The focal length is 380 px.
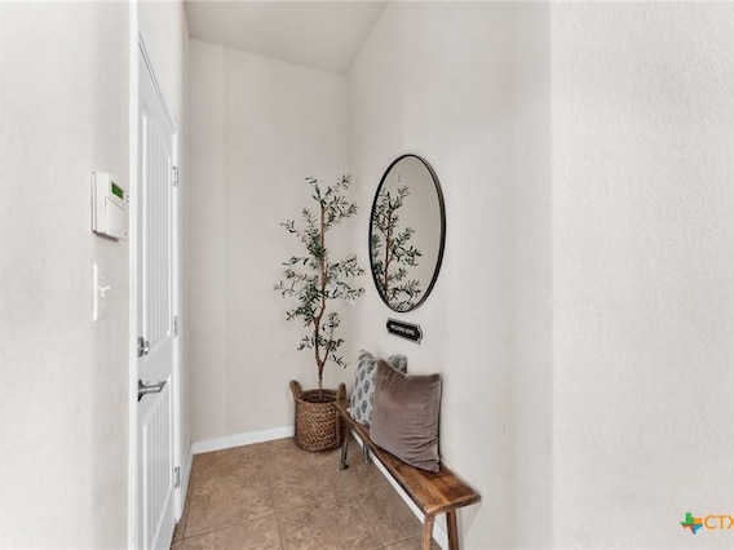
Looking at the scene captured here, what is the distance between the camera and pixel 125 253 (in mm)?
1105

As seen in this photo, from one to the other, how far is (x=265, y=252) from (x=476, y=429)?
6.83 feet

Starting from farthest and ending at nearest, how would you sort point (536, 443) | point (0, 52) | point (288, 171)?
point (288, 171), point (536, 443), point (0, 52)

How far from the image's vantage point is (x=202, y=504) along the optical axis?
217 cm

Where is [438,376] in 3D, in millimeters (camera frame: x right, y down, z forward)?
(353, 497, 1832)

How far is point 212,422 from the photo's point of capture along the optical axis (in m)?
2.83

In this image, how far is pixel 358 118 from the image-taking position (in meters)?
3.01

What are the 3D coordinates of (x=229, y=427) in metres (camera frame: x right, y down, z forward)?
(-1.04, 1.16, 2.89)

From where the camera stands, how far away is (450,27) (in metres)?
1.77

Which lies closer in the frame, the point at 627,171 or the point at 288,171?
the point at 627,171

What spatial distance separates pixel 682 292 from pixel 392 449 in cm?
137

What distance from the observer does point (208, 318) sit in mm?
2845

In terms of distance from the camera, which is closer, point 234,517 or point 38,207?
point 38,207

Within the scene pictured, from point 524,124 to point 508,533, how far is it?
1.51 meters

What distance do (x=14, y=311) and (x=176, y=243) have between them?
1.68 m

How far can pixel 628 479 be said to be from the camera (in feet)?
3.63

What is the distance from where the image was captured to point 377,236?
260 cm

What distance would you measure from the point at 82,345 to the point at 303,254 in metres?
2.35

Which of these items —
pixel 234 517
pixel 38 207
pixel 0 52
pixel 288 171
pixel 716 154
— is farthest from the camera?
pixel 288 171

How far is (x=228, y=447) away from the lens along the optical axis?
2859mm

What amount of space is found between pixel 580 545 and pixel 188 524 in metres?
1.88

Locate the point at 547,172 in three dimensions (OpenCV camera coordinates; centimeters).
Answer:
(59, -34, 121)

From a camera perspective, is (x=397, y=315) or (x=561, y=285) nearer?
(x=561, y=285)
